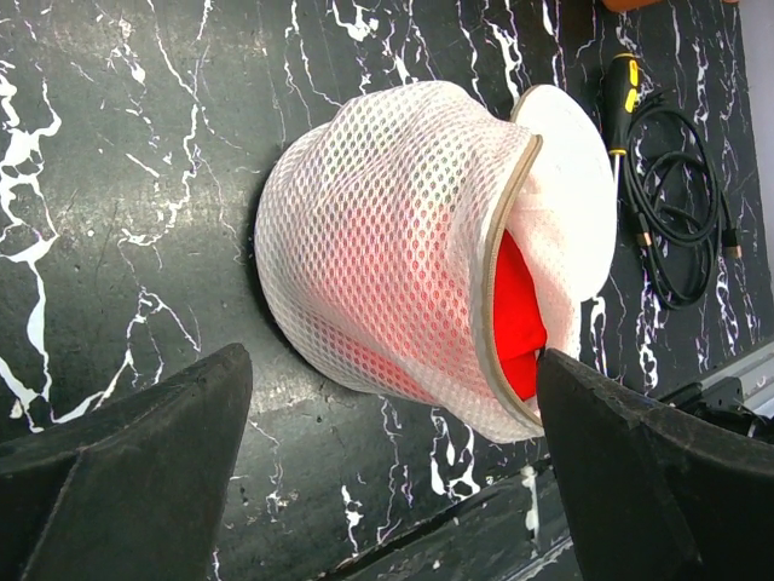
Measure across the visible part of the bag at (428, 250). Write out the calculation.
Physical size ≈ 14.8 cm
Opposite edges: (376, 392), (482, 107)
Size in pixels = √((482 − 376)² + (392 − 107)²) = 304 px
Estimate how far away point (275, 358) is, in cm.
28.8
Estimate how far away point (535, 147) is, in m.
0.22
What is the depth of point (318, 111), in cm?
30.6
